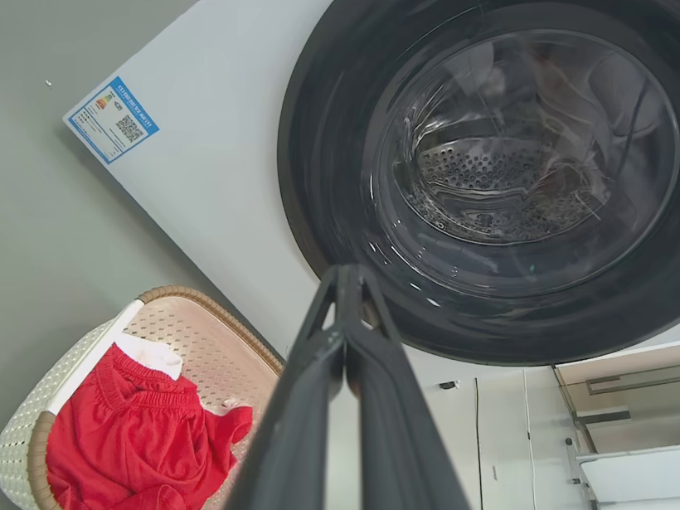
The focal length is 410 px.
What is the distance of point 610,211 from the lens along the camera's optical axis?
1.419ft

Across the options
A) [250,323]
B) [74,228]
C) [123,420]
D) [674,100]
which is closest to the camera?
[674,100]

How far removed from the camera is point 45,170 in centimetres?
48.0

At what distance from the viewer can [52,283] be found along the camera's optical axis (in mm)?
453

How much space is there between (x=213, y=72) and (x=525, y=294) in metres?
0.450

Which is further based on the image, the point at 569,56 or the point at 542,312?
the point at 542,312

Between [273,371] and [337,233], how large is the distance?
18.6 cm

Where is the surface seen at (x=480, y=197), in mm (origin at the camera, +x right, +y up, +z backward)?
(170, 69, -485)

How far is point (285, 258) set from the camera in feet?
1.770

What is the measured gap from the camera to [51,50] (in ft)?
1.740

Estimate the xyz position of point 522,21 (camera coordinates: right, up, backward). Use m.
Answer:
(0.151, 0.194, -0.330)

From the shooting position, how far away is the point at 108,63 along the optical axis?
24.00 inches

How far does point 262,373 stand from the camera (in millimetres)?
495

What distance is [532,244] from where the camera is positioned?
0.496 metres

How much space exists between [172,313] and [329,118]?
10.82 inches

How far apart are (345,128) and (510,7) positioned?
174 millimetres

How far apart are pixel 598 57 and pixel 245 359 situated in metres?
0.475

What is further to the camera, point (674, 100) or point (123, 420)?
point (123, 420)

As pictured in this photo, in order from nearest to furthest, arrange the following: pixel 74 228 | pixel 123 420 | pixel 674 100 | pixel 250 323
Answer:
pixel 674 100 < pixel 123 420 < pixel 74 228 < pixel 250 323

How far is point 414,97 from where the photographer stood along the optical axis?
40.4cm

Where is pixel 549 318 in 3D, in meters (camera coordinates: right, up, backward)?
(0.264, -0.081, -0.498)

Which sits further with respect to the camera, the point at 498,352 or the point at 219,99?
the point at 498,352

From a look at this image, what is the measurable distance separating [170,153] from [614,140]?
48.7cm
